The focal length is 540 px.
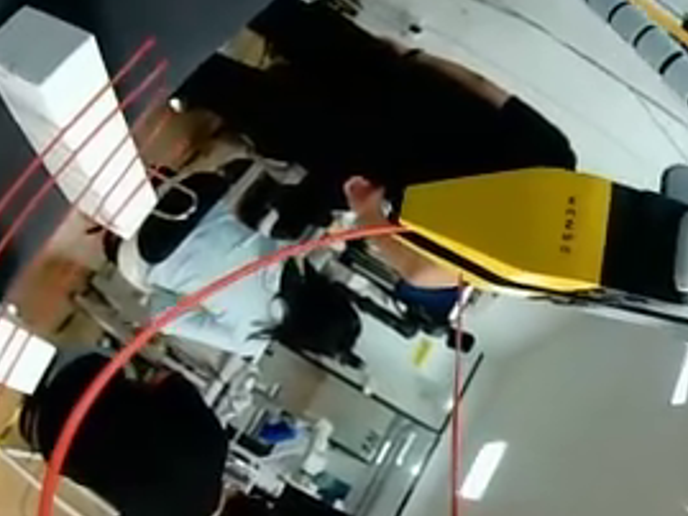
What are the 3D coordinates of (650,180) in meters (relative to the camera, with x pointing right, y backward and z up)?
(1.722, -2.719, 0.503)

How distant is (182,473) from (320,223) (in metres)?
1.112

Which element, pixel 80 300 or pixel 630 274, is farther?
pixel 80 300

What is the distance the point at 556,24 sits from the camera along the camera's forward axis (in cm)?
223.8

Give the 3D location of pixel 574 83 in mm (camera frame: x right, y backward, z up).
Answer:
(1132, -2505, 942)

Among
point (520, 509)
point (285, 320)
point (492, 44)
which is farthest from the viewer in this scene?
point (520, 509)

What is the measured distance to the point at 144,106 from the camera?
663 mm

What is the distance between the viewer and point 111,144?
19.21 inches

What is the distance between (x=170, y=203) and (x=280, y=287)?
0.379 metres

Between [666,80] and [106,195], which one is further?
[106,195]

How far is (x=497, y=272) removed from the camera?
5.01 inches

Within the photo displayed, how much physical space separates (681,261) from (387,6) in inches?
118.80

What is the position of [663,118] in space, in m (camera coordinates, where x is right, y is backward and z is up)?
(1.550, -2.310, 0.762)

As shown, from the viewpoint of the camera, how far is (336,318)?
1642 millimetres

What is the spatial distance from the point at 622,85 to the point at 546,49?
0.420 meters

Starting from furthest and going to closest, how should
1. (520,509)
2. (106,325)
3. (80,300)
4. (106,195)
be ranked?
(520,509) > (106,325) > (80,300) > (106,195)

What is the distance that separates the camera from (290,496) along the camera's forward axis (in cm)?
218.5

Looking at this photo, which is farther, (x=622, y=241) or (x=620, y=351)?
(x=620, y=351)

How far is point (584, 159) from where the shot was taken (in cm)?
293.8

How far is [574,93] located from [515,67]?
1.116 feet

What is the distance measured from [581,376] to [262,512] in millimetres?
2818

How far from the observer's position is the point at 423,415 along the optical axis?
5897 mm

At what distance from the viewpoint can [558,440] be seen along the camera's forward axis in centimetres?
334.2
